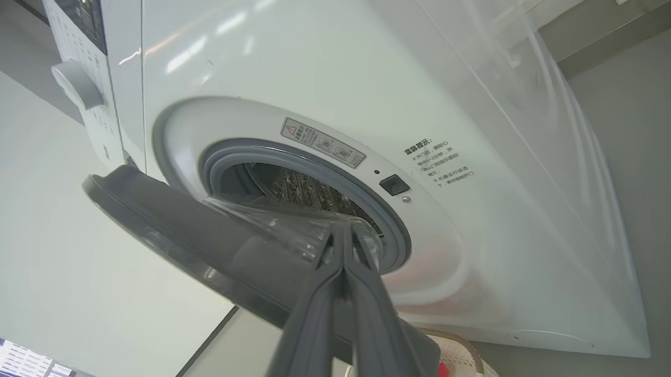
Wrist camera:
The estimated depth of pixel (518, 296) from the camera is 29.8 centimeters.
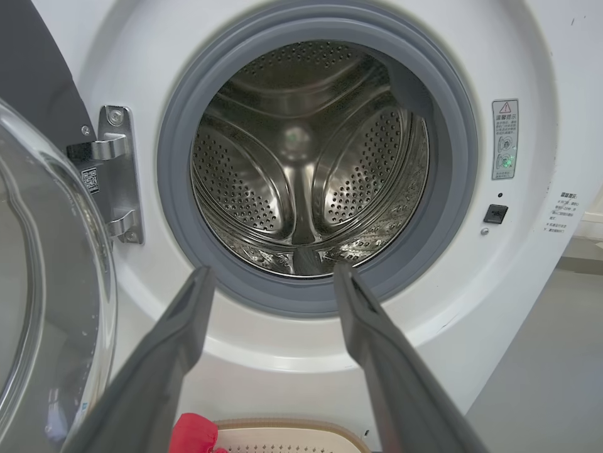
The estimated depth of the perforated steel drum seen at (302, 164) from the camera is 62.6 centimeters.
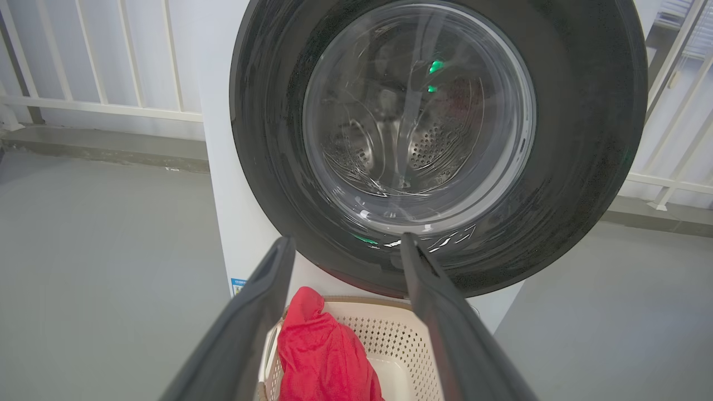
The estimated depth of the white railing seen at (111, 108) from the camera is 110.2 centimeters.
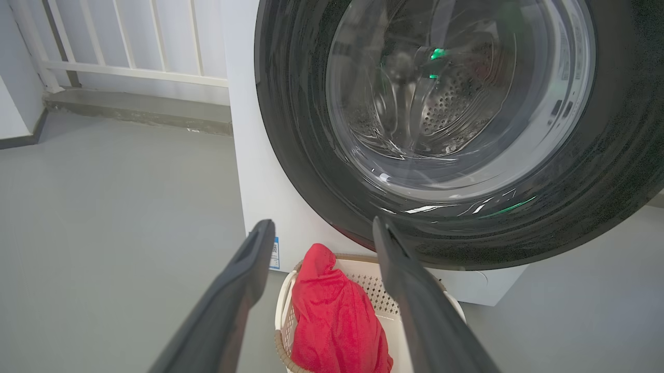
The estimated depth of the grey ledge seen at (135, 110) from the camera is 115.2 centimeters.
